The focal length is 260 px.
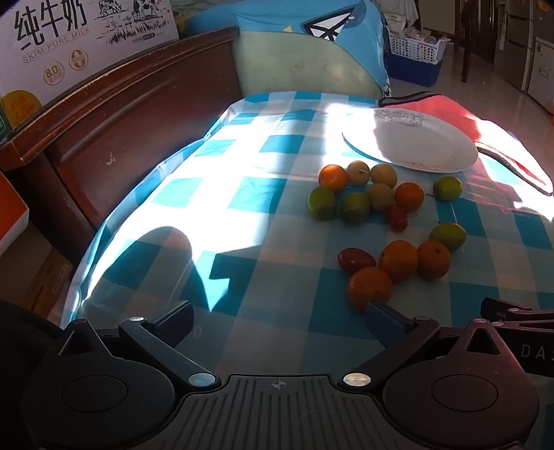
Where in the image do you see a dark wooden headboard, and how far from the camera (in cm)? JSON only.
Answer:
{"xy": [120, 110], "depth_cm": 26.2}

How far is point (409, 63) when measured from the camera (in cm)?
142.6

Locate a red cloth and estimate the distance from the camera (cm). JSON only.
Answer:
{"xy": [457, 114], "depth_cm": 36.1}

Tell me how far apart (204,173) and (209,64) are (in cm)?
23.9

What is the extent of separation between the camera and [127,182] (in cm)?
30.3

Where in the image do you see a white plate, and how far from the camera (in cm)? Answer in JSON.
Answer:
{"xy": [422, 142], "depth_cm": 33.5}

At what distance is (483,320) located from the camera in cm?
7.4

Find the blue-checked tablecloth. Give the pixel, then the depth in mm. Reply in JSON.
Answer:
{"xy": [243, 192], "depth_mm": 305}

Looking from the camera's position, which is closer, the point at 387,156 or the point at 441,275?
the point at 441,275

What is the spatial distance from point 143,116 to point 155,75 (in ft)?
0.21

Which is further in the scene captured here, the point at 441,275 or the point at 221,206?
the point at 221,206

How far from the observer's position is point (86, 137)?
0.736 feet

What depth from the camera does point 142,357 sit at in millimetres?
70

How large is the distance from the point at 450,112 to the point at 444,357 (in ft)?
1.55

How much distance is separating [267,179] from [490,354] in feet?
0.94

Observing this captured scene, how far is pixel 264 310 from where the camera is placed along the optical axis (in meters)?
0.20

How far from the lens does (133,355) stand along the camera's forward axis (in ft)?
0.24

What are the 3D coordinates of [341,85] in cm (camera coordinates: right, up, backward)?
(13.5, 29.5, -49.3)

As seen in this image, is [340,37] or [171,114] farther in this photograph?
[340,37]

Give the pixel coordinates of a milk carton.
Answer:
(66,39)

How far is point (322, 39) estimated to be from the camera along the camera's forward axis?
43.1 centimetres

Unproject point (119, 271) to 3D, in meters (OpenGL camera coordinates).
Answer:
(-0.169, -0.048, -0.246)
